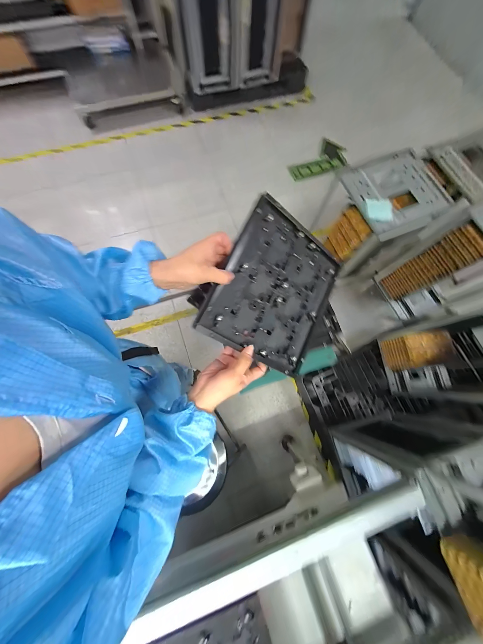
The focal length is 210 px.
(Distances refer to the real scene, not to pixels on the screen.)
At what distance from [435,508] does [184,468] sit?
2.236ft

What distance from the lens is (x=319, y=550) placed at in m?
0.485

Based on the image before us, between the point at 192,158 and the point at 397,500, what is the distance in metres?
2.113

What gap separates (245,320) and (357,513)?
21.63 inches

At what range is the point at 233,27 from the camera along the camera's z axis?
1.290 m

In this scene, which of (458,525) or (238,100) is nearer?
(458,525)

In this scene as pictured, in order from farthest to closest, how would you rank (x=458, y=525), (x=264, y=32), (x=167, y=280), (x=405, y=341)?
(x=264, y=32)
(x=405, y=341)
(x=458, y=525)
(x=167, y=280)

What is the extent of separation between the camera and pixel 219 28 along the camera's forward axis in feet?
4.210

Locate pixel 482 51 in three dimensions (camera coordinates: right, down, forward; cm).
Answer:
(150.8, -169.0, 134.0)

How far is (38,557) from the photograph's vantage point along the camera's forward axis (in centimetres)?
13.9

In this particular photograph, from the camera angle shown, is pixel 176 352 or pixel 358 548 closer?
pixel 358 548

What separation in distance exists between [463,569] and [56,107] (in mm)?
2985

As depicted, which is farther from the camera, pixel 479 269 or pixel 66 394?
pixel 479 269

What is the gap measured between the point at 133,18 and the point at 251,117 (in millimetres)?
1004

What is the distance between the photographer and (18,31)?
138.9 cm

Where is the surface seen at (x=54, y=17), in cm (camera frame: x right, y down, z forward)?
(-116.6, -189.7, 133.4)

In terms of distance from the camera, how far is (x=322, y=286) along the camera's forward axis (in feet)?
1.492

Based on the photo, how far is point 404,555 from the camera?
2.531 feet

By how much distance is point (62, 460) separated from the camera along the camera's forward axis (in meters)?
0.170

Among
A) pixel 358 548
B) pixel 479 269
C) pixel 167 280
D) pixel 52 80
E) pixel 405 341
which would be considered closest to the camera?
pixel 167 280

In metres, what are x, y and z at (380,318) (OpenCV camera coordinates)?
(0.785, -0.017, 1.207)

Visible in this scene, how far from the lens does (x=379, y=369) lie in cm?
117.4

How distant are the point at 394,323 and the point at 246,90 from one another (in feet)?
6.422
